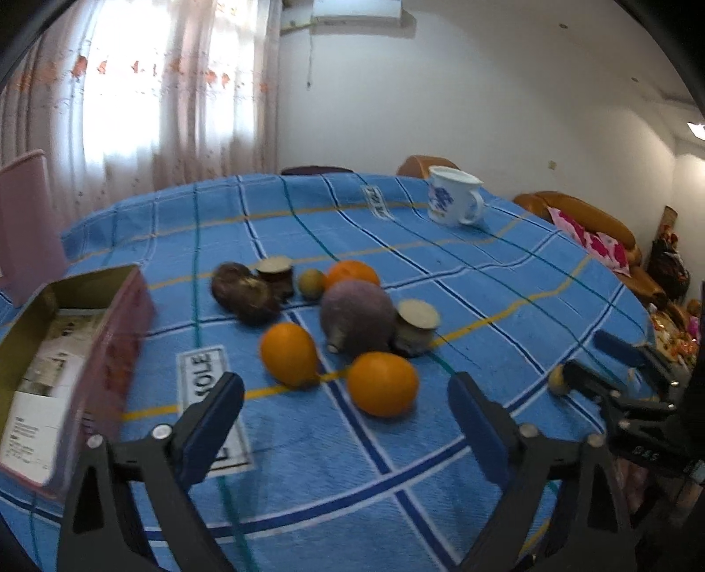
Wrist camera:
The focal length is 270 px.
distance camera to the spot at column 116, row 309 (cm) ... 14
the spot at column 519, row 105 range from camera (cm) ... 169
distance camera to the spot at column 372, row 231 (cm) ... 38
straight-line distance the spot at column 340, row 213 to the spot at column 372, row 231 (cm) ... 8
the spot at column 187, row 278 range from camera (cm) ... 25
